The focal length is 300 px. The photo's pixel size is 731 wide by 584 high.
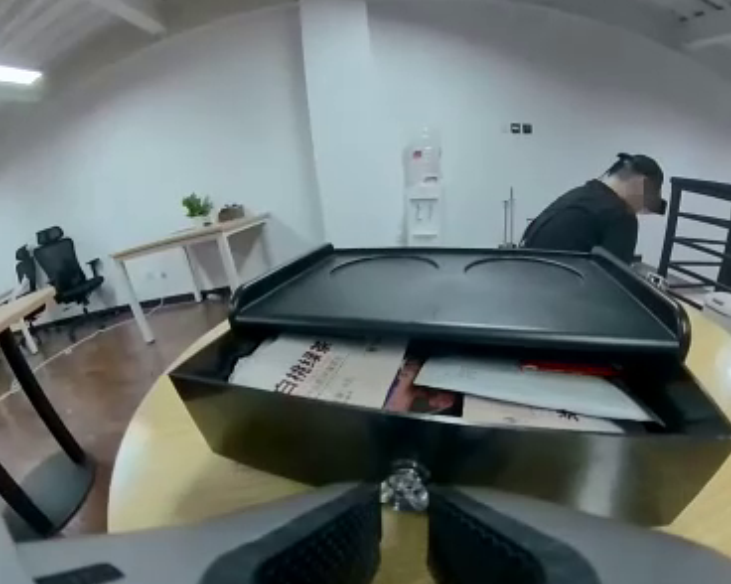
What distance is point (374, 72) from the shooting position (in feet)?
7.291

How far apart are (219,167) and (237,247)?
2.511 feet

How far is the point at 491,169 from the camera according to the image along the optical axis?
8.411ft

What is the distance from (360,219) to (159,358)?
1925mm

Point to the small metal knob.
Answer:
(404,485)

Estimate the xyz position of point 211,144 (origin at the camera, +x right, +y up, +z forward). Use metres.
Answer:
(-1.422, 1.386, 2.580)

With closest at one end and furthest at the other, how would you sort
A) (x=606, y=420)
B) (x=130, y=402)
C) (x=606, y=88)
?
(x=606, y=420)
(x=130, y=402)
(x=606, y=88)

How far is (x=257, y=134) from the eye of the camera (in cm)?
255.7

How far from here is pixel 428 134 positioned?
90.99 inches

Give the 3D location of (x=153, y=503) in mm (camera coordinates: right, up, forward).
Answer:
(-117, -107, 121)

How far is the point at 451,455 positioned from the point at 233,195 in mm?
3109

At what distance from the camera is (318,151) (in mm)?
2445

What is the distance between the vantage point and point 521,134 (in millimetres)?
2433

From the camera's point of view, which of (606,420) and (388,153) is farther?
(388,153)

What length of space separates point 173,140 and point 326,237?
1.782 m

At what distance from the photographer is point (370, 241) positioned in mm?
2708

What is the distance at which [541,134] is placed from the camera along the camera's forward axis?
2.413 m

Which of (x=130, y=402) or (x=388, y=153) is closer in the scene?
(x=130, y=402)
